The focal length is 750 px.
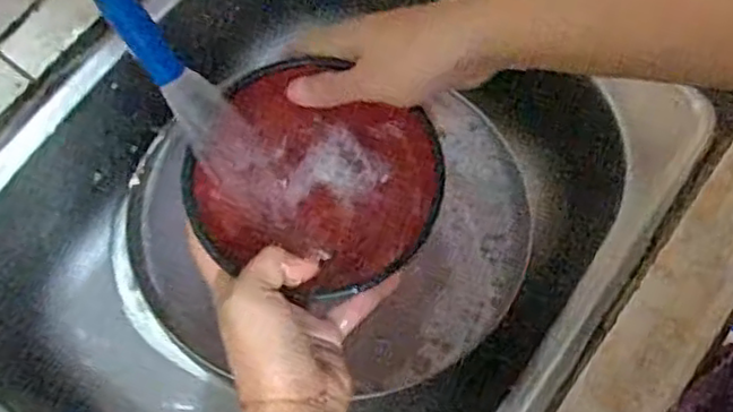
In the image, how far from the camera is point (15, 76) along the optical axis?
0.501 metres

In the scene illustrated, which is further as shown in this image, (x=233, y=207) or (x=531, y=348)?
(x=531, y=348)

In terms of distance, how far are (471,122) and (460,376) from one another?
186mm

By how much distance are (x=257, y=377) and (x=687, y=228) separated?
0.955ft

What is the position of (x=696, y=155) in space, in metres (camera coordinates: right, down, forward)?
(0.218, -0.033, 0.492)

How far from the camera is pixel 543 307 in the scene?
0.519m

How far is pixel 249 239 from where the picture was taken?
437mm

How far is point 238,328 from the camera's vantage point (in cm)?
36.4

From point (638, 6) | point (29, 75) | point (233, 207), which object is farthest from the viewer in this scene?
point (29, 75)

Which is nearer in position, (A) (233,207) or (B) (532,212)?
(A) (233,207)

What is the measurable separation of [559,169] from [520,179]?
28 millimetres

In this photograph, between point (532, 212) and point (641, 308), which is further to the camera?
point (532, 212)

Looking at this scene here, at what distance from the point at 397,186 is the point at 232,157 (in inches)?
3.94

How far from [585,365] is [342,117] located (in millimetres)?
210

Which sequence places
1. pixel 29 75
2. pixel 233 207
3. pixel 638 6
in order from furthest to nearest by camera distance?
1. pixel 29 75
2. pixel 233 207
3. pixel 638 6

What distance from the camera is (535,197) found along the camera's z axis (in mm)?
534

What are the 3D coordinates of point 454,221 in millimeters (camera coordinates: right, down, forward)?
(64, 11, 543)

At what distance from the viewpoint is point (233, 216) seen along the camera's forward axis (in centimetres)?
43.8

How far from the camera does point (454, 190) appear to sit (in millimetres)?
546

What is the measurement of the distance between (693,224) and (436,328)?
182 mm

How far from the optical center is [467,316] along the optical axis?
0.522m

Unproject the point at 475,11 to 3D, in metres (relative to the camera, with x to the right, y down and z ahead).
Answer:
(0.056, -0.099, 0.382)

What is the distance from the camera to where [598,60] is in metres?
0.378
